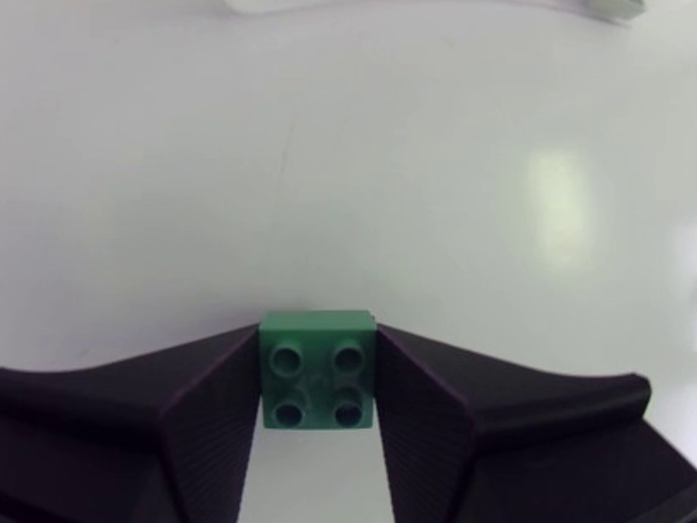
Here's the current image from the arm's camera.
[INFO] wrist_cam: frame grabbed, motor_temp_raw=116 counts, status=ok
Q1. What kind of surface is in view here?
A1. It's a smooth, white, slightly shiny surface with a soft reflection of light on it.

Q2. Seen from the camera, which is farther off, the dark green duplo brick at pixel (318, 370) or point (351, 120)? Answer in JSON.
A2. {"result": "point (351, 120)"}

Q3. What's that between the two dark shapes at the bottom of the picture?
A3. A green toy brick with four studs

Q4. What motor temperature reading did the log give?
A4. 116 counts

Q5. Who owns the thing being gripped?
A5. The photo can't tell me that.

